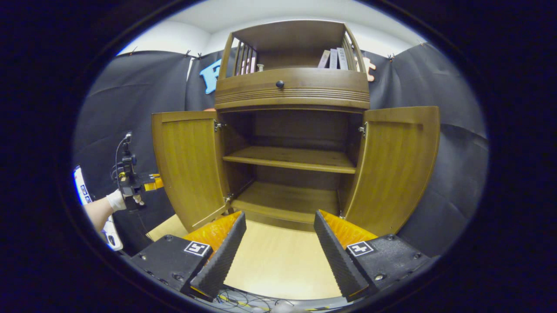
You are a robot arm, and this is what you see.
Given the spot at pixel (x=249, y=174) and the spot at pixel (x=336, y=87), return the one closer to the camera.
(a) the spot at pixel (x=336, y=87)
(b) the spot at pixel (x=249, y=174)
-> a
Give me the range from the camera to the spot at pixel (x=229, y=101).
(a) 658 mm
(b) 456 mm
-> b
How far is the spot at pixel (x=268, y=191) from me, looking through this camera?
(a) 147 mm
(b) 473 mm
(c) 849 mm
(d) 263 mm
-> c
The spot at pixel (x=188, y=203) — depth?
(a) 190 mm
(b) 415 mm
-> b
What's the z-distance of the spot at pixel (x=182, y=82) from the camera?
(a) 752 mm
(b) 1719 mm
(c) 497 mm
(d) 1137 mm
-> a
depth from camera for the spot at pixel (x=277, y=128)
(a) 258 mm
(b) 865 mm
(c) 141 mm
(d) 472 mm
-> b
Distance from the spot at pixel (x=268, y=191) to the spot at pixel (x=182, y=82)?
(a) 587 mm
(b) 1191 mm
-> b
